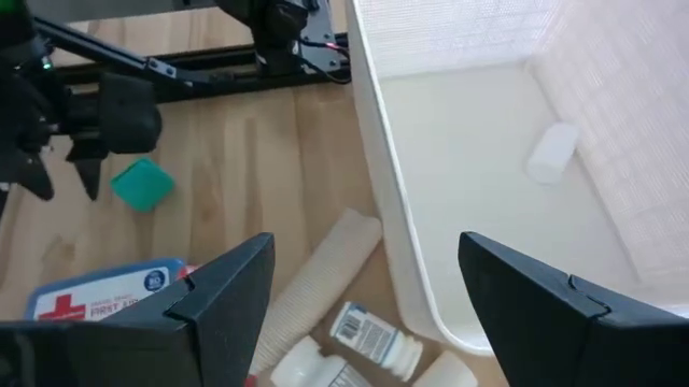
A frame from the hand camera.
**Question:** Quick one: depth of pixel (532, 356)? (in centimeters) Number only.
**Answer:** 7.4

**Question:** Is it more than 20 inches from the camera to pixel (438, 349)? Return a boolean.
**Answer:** False

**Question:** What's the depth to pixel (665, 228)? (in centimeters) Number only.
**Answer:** 33.6

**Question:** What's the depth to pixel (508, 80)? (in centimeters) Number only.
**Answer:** 49.5

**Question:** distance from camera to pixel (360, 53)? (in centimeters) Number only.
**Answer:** 27.8

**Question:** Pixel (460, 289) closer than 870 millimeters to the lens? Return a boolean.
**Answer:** True

